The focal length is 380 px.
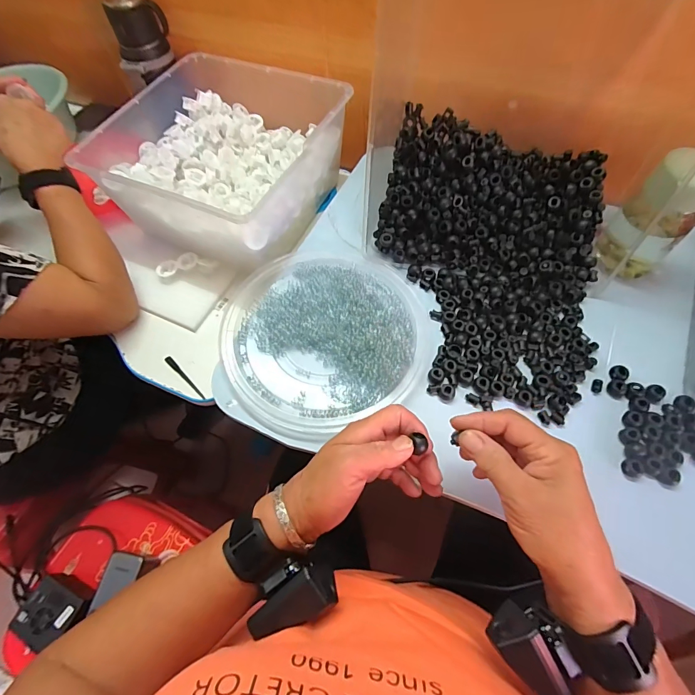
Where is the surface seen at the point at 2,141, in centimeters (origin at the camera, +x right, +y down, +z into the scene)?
(-41.8, -25.0, 46.2)

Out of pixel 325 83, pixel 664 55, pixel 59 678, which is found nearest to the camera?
pixel 59 678

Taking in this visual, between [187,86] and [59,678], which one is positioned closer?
[59,678]

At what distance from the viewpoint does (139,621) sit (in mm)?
273

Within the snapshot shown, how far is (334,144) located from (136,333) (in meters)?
0.412

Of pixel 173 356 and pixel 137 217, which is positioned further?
pixel 137 217

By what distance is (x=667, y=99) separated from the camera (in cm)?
44.0

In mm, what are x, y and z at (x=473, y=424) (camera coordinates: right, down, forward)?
(97, 60, 294)

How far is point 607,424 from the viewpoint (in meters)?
0.394

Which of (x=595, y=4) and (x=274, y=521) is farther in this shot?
(x=595, y=4)

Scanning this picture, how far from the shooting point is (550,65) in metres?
0.463

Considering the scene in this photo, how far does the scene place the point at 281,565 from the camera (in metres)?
0.297

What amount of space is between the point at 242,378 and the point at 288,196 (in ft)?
0.872

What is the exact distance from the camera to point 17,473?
68.5 centimetres

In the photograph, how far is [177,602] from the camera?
0.917ft

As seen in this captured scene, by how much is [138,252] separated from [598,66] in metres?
0.665

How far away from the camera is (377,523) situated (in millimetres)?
582

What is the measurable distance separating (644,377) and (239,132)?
67.9 centimetres

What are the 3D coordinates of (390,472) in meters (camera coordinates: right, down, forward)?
(0.039, 0.115, 0.350)

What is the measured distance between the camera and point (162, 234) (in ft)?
1.990

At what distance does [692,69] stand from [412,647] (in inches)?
24.12

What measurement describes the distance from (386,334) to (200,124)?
490mm

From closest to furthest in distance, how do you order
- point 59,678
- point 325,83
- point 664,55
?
point 59,678 → point 664,55 → point 325,83
